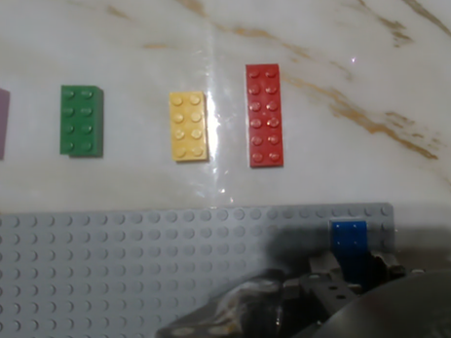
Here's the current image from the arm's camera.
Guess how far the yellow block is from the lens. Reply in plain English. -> About 8.1 inches.
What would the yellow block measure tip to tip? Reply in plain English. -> About 1.3 inches.
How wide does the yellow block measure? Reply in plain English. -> I'd put it at 0.6 inches.
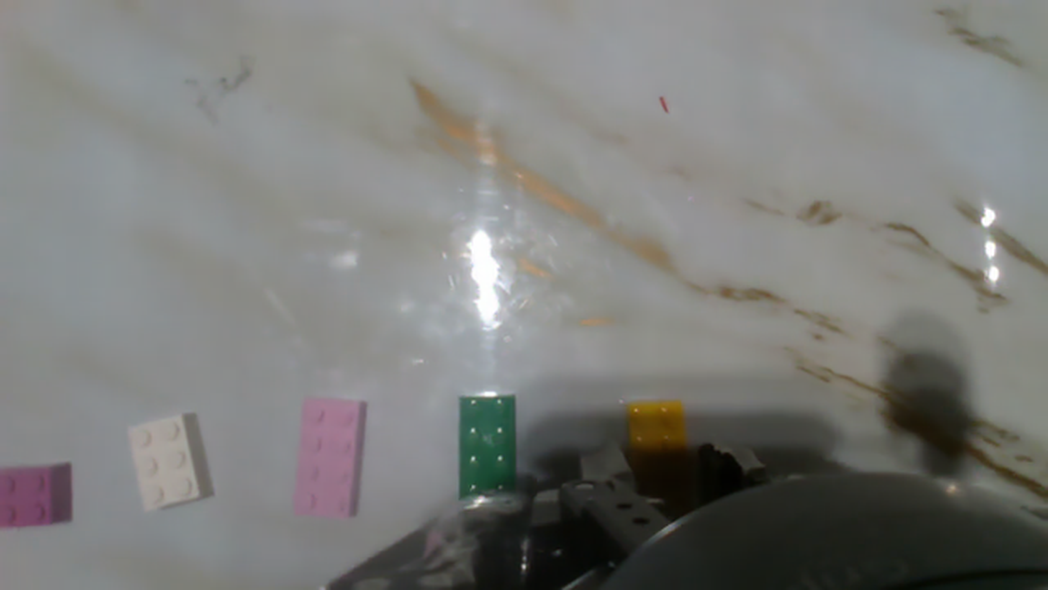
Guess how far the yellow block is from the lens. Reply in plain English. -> About 8.6 inches.
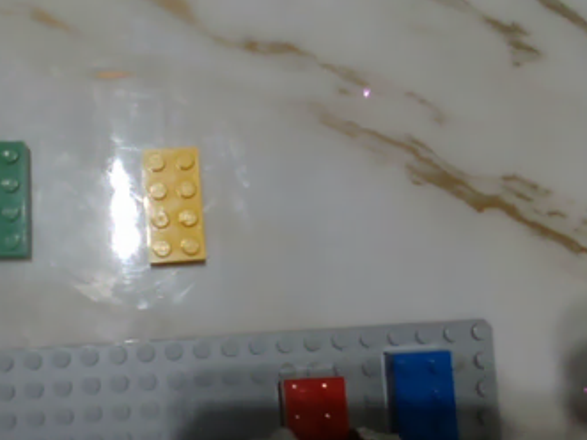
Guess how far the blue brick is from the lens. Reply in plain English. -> About 8.7 inches.
